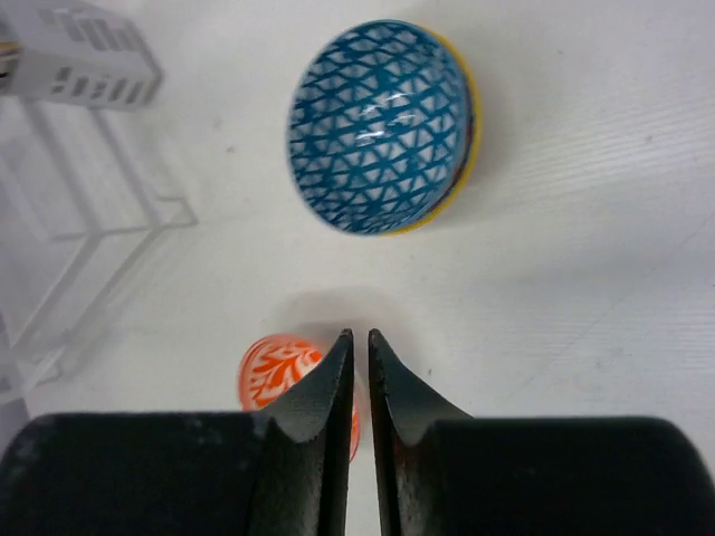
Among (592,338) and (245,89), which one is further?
(245,89)

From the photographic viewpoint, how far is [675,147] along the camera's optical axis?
0.738ft

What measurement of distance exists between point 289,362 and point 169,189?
0.208m

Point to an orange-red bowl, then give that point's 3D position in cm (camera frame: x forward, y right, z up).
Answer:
[277,374], at (36.0, -7.3, -8.2)

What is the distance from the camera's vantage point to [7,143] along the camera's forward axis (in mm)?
547

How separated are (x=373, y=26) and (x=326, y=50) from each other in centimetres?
3.1

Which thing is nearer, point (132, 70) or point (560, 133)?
point (560, 133)

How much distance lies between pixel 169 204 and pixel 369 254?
0.724ft

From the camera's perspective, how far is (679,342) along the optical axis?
0.794 feet

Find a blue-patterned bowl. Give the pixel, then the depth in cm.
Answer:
(380, 125), 27.3 cm

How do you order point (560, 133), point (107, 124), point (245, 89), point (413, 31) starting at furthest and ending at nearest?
point (107, 124) > point (245, 89) > point (560, 133) > point (413, 31)

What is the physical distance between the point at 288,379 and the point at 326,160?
18.6cm

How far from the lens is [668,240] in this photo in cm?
23.5

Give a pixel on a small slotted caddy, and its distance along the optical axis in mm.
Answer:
(78, 67), 352 mm

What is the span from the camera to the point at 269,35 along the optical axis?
32.8 centimetres

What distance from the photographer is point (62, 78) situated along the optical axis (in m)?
0.351

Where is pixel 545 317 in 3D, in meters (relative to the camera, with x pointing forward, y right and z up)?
(0.275, 0.112, -0.027)

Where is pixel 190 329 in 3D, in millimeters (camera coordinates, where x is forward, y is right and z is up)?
(447, -180, -56)

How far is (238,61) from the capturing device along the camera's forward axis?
347 mm

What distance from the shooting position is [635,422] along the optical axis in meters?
0.034
